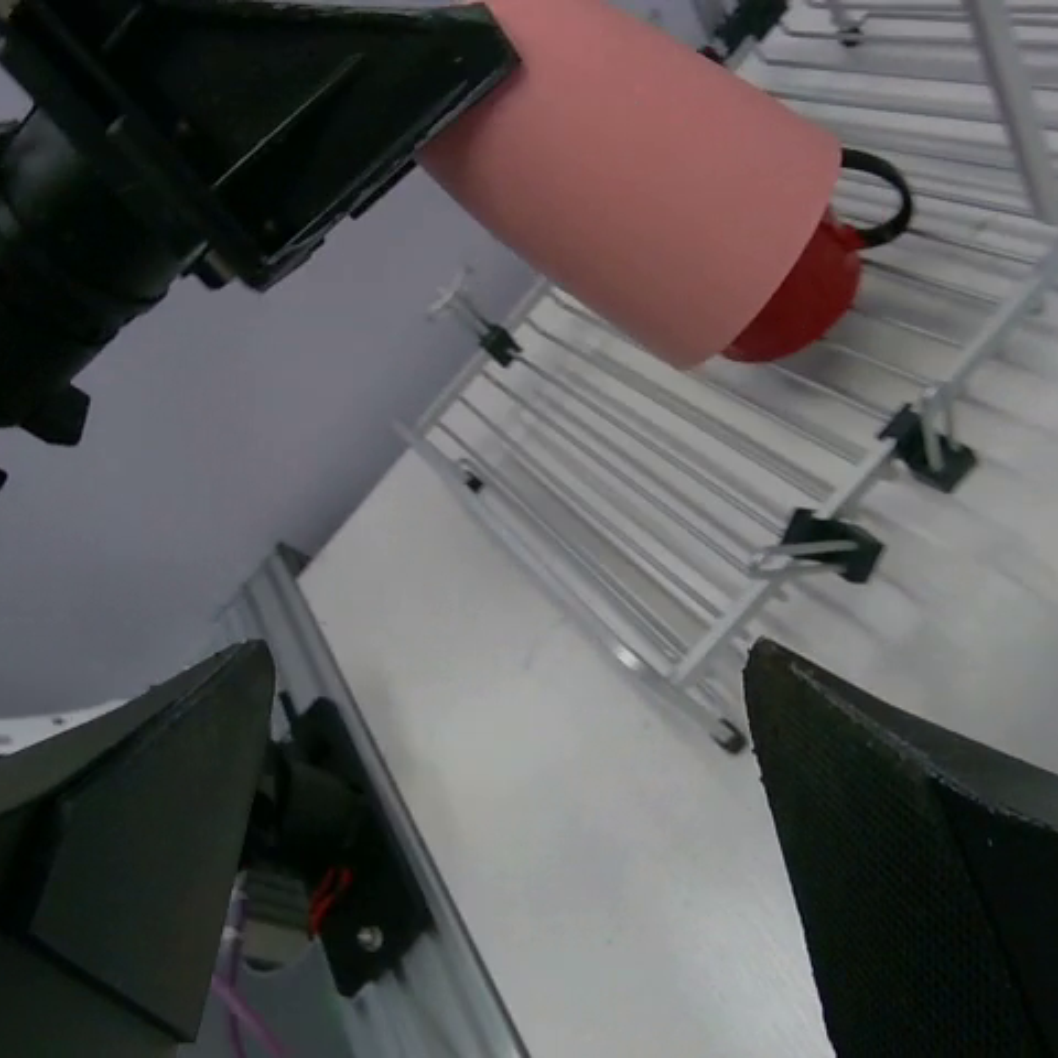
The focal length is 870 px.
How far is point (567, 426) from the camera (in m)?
0.606
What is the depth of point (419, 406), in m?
0.748
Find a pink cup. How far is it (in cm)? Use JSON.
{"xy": [635, 188], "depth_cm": 23.2}
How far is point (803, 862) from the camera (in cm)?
12.1
